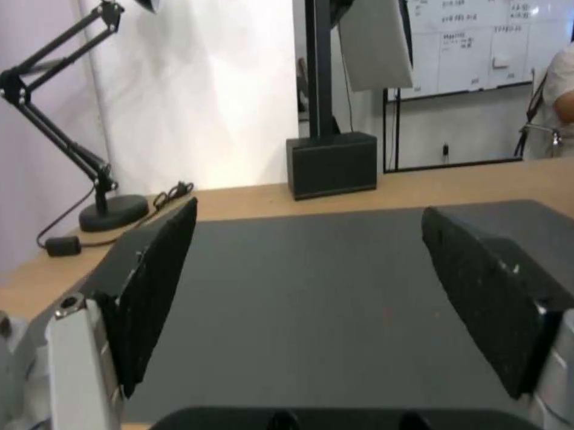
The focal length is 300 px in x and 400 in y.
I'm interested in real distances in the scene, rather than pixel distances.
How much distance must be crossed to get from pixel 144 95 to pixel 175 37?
0.143 m

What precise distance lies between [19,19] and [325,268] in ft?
2.857

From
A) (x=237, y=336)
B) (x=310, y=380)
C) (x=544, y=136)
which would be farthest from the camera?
(x=544, y=136)

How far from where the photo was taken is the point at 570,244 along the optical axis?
428 millimetres

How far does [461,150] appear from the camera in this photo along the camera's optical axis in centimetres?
307.2

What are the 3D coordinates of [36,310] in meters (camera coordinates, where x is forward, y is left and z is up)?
(0.396, 0.342, -0.099)

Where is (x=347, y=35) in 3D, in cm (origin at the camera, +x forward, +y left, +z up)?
(185.7, -38.2, 85.0)

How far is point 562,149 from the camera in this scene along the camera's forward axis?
176.0 centimetres

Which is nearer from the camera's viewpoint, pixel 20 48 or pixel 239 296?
pixel 239 296

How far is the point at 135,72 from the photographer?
775 mm

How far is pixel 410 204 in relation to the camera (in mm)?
613

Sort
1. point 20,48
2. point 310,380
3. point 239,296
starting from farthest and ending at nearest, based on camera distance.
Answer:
point 20,48
point 239,296
point 310,380

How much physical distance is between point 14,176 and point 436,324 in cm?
103.7

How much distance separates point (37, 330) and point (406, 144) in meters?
3.198

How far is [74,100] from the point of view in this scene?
0.755m

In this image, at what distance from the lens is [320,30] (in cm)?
84.9

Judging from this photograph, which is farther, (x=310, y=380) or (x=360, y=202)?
(x=360, y=202)

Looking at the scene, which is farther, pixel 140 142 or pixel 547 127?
pixel 547 127

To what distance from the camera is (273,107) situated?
786mm

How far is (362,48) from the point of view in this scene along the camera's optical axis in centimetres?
182.7

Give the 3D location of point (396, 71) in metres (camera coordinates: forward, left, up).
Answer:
(1.749, -0.651, 0.642)

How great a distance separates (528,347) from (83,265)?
1.971 ft

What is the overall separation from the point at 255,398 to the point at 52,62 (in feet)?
2.204
